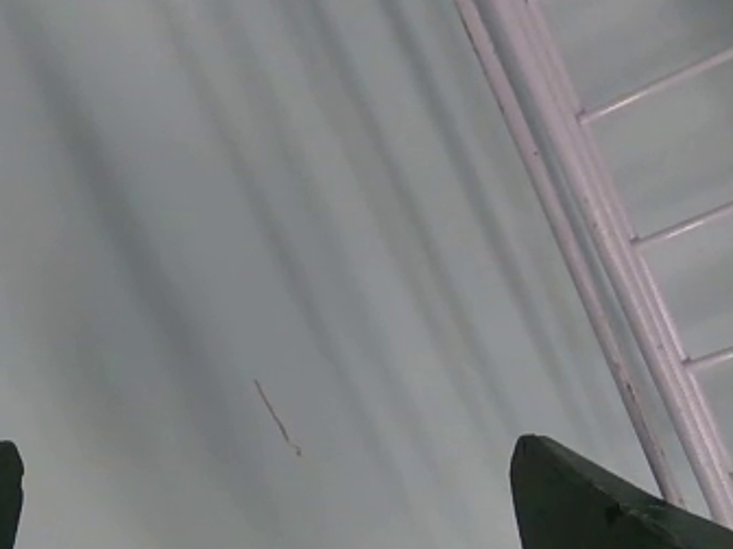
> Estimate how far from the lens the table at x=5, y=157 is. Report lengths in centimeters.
22.9
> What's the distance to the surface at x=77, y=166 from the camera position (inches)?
8.9
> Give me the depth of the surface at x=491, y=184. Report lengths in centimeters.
20.5
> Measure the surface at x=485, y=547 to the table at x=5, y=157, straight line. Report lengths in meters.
0.165
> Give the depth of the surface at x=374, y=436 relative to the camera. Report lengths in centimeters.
21.9
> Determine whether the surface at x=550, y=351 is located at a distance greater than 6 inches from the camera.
yes
